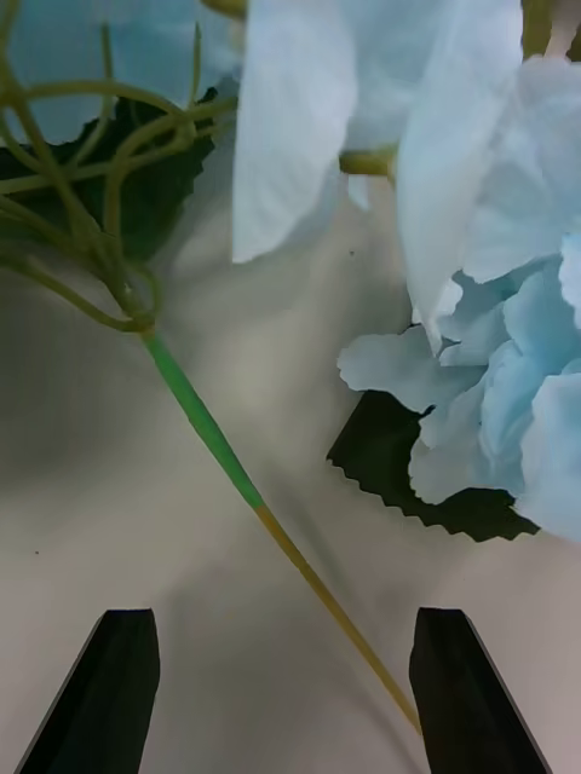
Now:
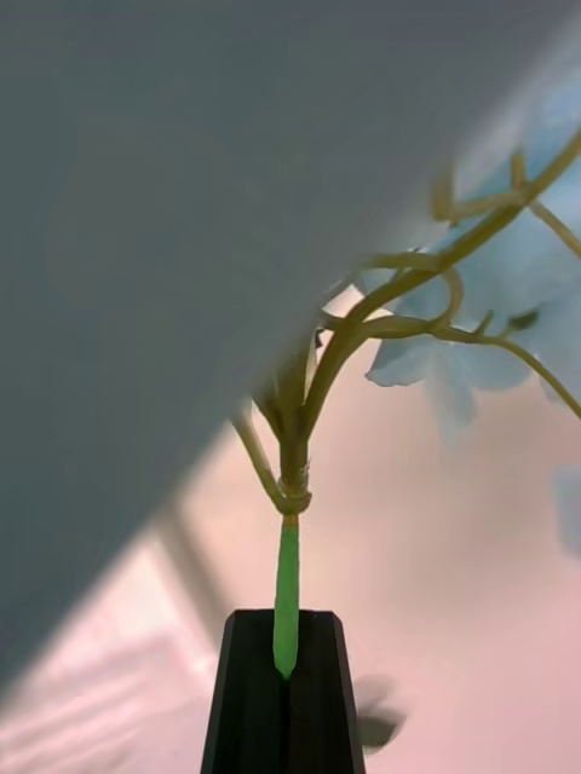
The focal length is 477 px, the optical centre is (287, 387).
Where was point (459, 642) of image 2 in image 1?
out of view
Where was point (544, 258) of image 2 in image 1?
out of view
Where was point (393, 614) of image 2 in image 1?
out of view
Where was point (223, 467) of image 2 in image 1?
out of view
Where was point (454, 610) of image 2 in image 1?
out of view
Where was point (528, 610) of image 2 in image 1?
out of view
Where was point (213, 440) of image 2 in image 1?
out of view
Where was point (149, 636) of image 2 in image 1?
out of view
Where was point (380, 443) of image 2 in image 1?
out of view
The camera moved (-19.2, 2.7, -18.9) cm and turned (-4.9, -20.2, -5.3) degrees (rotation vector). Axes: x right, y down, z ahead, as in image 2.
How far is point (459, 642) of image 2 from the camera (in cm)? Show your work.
Same point in image 1: out of view, so can't triangulate
Estimated depth ≈ 33.9 cm
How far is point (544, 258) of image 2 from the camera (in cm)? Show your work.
Same point in image 1: out of view, so can't triangulate
Estimated depth ≈ 28.7 cm
